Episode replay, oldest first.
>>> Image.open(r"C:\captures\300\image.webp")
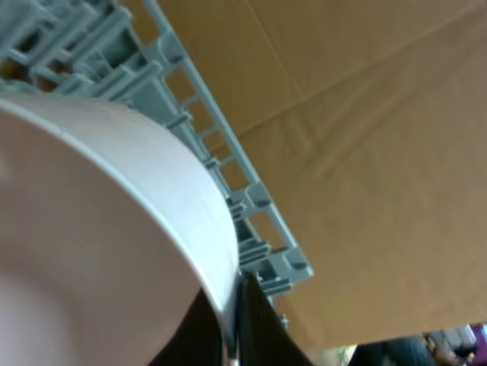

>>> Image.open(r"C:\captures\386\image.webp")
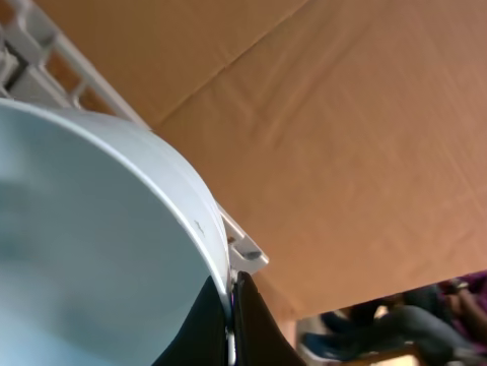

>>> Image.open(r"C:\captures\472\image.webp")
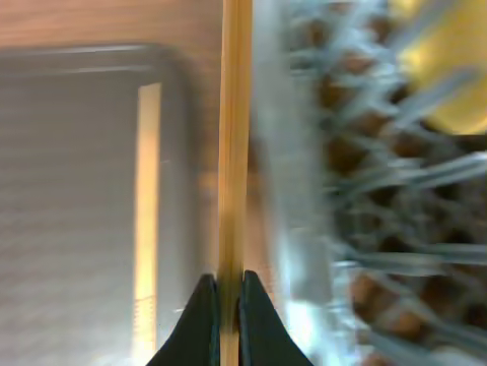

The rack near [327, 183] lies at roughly 257 millimetres from the camera.
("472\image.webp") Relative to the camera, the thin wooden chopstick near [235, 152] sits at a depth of 82 millimetres.
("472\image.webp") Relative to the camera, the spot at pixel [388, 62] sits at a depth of 277 millimetres.
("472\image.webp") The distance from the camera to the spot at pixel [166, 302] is 240 millimetres.
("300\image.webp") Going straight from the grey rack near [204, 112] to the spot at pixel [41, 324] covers 277 millimetres.
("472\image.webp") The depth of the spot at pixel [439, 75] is 225 millimetres.
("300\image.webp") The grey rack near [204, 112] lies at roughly 368 millimetres from the camera.
